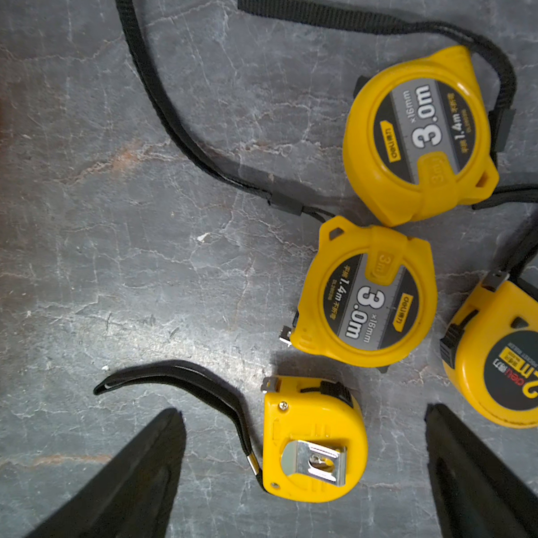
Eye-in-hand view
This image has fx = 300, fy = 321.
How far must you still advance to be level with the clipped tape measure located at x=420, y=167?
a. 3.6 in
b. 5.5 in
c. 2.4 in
c. 2.4 in
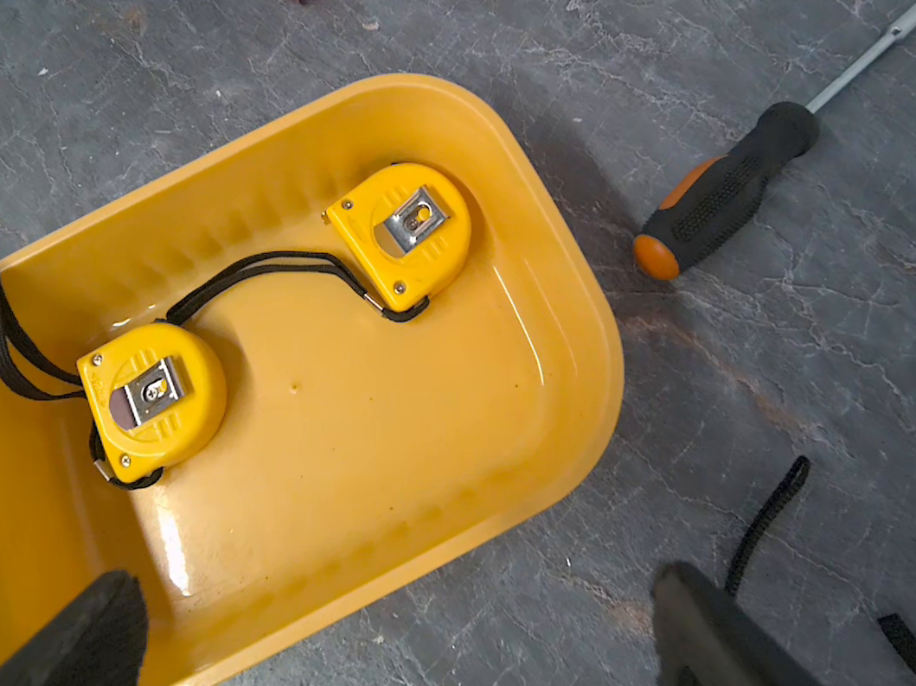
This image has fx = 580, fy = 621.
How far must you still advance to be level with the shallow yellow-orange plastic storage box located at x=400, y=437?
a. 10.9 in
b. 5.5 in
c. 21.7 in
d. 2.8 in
b. 5.5 in
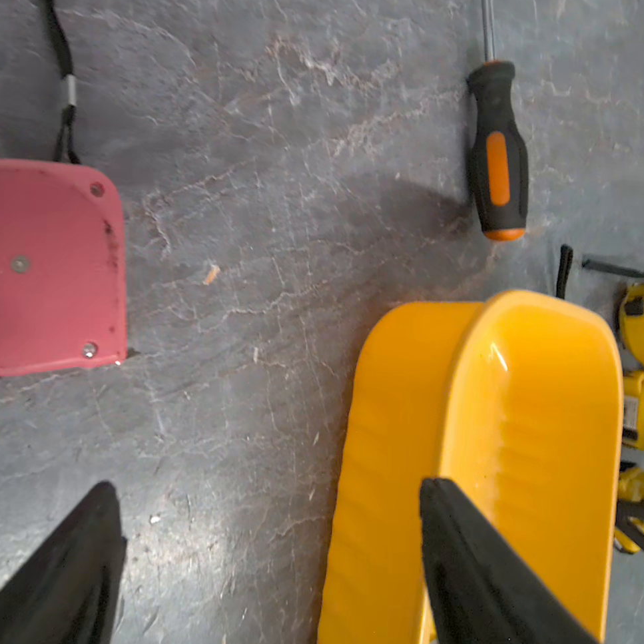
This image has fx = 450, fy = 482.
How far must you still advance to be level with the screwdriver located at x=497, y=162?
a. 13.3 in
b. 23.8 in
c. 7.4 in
c. 7.4 in
